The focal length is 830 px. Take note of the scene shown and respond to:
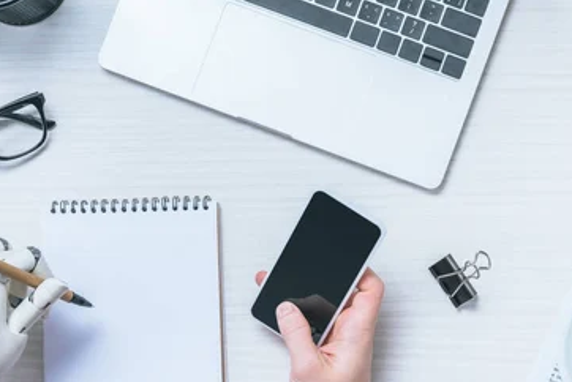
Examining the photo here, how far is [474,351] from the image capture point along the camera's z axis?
851 millimetres

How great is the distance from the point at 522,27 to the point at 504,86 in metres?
0.06

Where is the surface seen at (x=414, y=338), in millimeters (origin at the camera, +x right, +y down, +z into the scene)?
(134, 154, 859)

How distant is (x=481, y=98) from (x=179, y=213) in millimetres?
337

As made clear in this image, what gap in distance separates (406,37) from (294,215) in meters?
0.22

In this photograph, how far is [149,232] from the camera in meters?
0.88

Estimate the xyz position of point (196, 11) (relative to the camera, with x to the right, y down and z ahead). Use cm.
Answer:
(-9, -19, 87)

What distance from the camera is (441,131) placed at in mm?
840

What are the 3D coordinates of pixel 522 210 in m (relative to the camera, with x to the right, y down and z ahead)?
(0.25, 0.02, 0.85)

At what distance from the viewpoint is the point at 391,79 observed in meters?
0.84

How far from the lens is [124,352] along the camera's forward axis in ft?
2.87

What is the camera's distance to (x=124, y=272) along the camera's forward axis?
879mm

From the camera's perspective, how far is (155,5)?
2.88ft

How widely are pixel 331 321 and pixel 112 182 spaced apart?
28cm

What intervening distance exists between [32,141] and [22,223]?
0.09 metres

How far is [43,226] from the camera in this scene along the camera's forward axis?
2.91 ft

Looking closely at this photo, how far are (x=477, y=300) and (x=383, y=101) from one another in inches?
9.0

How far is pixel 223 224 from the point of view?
884mm
